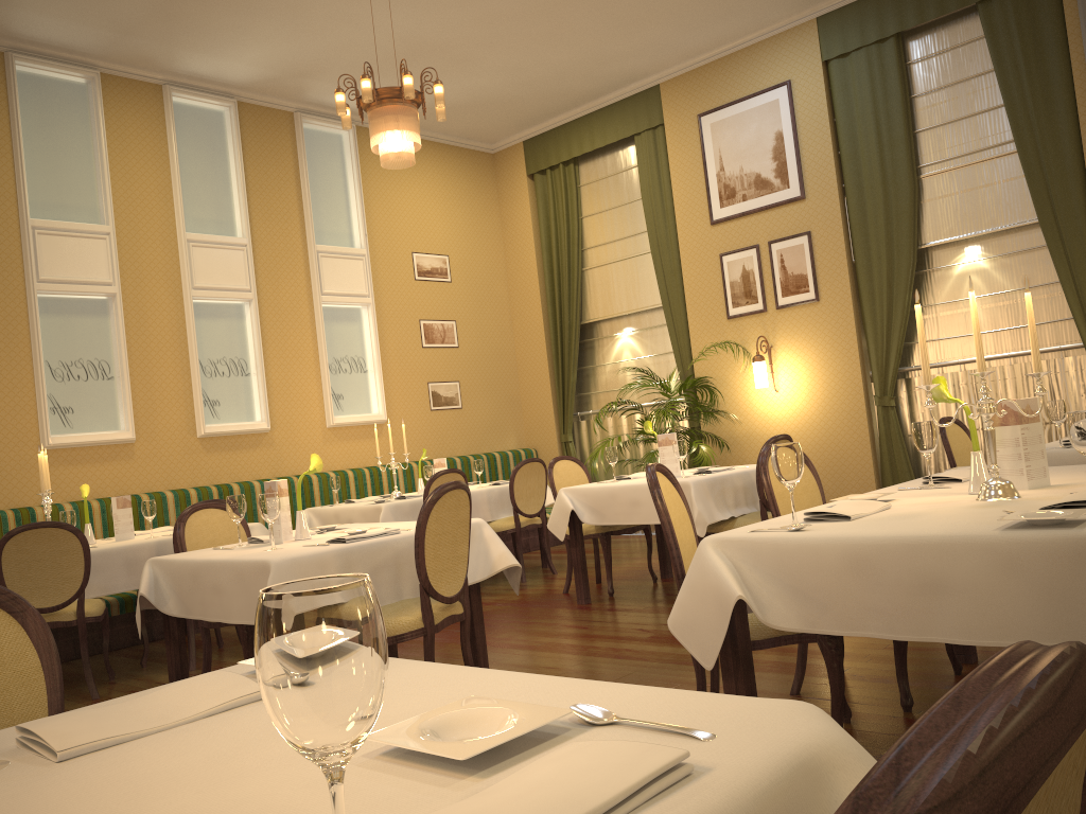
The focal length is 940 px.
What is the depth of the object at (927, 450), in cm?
329.2
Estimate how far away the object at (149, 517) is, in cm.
574.9
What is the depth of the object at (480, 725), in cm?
98.3
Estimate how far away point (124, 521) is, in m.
5.849
